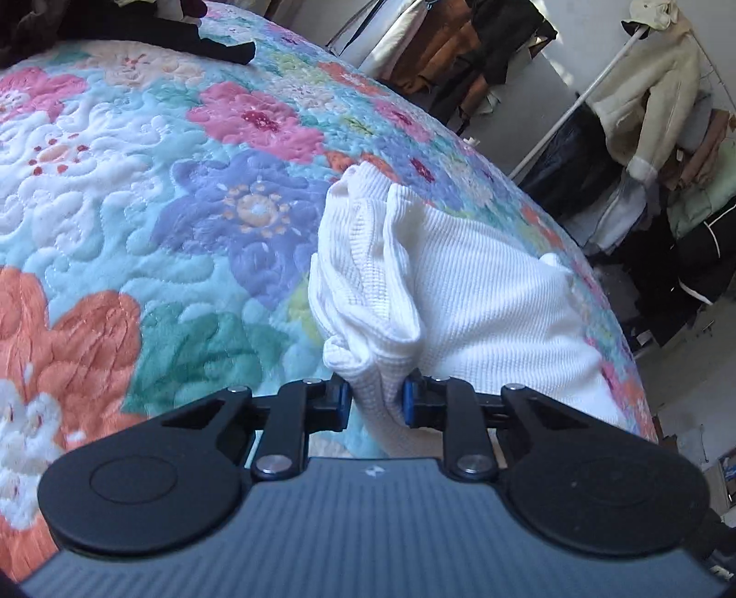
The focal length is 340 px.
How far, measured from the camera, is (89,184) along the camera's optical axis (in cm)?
15.6

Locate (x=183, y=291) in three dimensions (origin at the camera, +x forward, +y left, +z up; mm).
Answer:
(165, 101, -4)

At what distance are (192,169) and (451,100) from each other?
1080 millimetres

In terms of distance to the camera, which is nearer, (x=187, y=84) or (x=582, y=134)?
(x=187, y=84)

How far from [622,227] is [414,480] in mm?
1564

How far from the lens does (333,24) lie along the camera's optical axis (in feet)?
3.788

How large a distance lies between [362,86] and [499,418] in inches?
29.94

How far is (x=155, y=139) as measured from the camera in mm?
214

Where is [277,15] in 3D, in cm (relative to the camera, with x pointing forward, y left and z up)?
(103.7, 38.3, 108.7)

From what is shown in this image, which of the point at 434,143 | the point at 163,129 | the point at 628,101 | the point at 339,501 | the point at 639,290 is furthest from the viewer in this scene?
the point at 639,290

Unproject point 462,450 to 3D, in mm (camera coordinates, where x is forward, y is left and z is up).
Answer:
(65, -19, -35)

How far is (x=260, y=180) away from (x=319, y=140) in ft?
0.447

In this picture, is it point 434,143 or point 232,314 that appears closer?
point 232,314

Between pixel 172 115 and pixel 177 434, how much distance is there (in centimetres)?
29.2

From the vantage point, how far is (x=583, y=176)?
1076 millimetres

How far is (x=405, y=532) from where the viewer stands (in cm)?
4.3

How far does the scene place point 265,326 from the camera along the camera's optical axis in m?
0.184

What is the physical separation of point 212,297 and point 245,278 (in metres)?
0.026

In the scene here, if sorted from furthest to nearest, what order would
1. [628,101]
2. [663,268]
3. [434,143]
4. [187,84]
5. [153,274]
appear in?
1. [663,268]
2. [628,101]
3. [434,143]
4. [187,84]
5. [153,274]

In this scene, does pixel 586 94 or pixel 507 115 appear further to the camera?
pixel 507 115

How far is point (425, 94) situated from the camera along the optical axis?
1.083 m

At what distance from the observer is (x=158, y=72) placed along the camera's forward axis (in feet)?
0.893

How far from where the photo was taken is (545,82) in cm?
116.2
